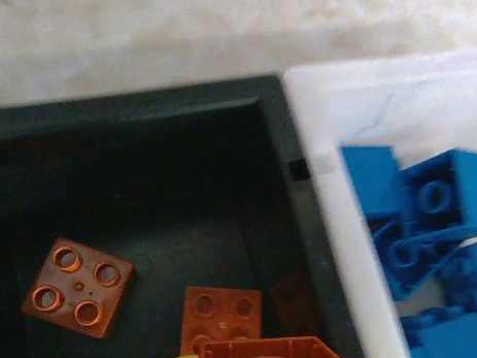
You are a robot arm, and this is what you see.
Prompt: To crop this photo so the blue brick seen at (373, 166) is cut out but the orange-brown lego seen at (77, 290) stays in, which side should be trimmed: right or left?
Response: right

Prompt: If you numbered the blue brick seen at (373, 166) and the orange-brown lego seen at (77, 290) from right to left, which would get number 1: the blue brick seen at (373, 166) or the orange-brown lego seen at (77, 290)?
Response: the blue brick

